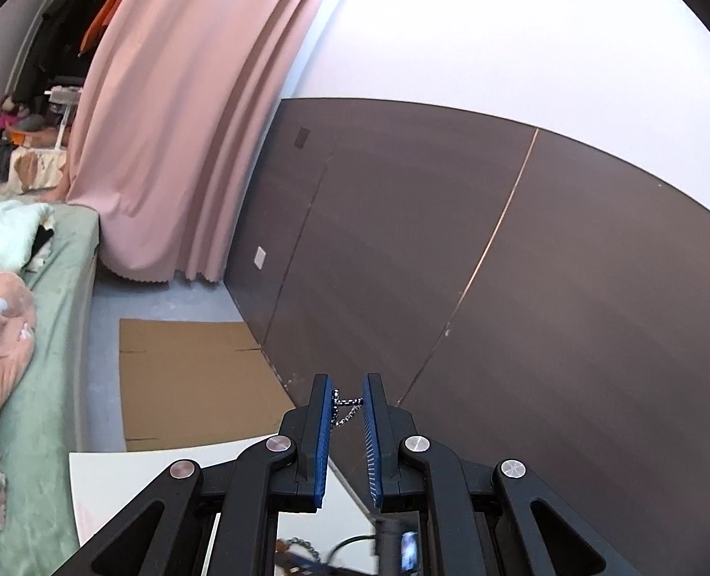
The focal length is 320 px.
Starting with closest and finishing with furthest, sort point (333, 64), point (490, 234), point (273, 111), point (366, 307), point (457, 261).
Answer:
point (490, 234), point (457, 261), point (366, 307), point (333, 64), point (273, 111)

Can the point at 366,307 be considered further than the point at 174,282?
No

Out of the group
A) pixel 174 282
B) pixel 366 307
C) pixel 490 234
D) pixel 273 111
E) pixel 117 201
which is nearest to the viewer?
pixel 490 234

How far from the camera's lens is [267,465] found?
67 millimetres

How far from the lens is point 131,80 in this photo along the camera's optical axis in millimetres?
902

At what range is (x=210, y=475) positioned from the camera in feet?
0.21

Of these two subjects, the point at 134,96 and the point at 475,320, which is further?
the point at 134,96

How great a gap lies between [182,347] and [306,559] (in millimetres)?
1194

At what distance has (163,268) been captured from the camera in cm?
143.6

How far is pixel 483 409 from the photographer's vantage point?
643 millimetres

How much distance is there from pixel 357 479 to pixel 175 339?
3.156 ft

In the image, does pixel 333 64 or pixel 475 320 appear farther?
pixel 333 64

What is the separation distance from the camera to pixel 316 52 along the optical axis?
4.568 feet

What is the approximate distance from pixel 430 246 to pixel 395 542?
0.69 meters

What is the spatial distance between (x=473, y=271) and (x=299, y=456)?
696 millimetres

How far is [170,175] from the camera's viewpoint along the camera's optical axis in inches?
49.45

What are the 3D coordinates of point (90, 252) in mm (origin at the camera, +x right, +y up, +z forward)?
(-990, 147, 871)

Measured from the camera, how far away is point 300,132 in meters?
1.31

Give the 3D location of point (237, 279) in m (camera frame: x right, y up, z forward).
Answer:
(-0.652, 0.050, 1.675)

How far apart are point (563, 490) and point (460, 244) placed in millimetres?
628

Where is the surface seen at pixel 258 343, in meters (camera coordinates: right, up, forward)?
(-0.466, -0.269, 1.455)

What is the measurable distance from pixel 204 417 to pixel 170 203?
1.01 m

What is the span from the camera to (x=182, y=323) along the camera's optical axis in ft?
4.42
